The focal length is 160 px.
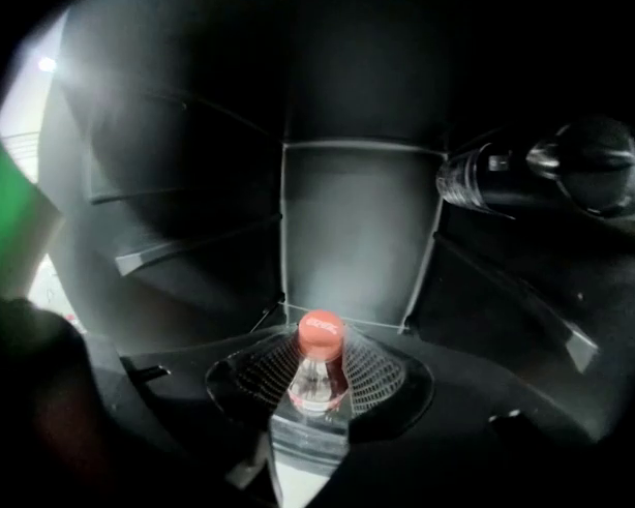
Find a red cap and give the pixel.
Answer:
[322, 332]

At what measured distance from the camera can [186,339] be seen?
16.2cm

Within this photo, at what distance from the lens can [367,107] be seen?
159 millimetres

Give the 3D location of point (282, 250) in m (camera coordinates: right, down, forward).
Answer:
(-0.085, -0.007, 0.379)

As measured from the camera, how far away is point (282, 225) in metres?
0.361

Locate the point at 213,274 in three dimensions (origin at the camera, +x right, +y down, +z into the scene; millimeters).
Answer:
(-152, 31, 205)

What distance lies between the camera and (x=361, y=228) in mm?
309

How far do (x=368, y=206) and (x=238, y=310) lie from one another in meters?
0.319

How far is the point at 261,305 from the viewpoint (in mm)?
332

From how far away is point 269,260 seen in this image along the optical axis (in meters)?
0.340

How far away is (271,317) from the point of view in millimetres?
368

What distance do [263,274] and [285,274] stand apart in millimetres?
78

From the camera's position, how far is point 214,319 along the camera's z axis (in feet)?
0.692

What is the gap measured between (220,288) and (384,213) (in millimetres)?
318
